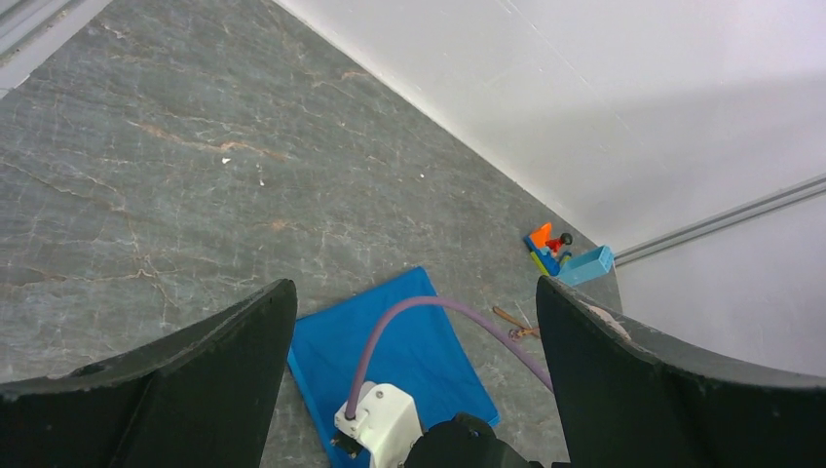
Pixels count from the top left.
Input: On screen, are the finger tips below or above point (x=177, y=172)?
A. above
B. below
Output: B
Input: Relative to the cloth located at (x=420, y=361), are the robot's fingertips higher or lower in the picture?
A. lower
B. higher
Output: B
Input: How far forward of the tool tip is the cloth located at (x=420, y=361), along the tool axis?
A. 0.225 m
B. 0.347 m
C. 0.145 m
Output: C
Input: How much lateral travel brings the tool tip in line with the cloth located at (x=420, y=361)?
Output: Right 0.004 m
